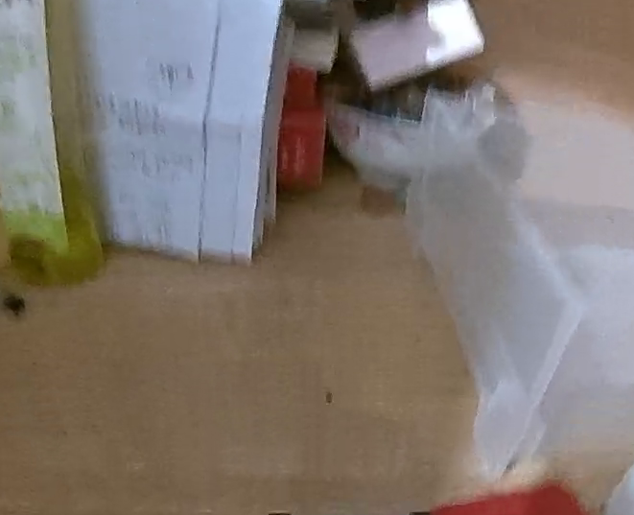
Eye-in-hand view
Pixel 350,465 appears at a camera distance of nineteen centimetres.
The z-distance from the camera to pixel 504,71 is forty centimetres.
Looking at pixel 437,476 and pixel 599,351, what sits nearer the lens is pixel 599,351.
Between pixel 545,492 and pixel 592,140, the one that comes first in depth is pixel 545,492.
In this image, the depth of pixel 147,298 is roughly twenty-six centimetres.
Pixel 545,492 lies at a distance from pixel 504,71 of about thirty-two centimetres.
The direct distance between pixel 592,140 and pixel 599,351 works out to seventeen centimetres.
